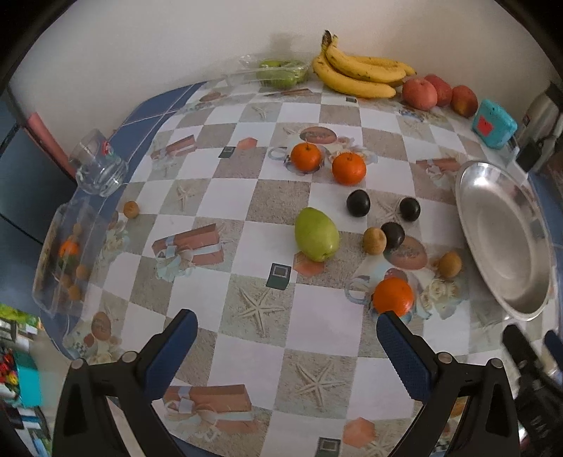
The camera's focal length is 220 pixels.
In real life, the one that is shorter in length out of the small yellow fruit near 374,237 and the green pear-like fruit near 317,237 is the small yellow fruit.
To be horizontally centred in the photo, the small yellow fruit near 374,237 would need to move left.
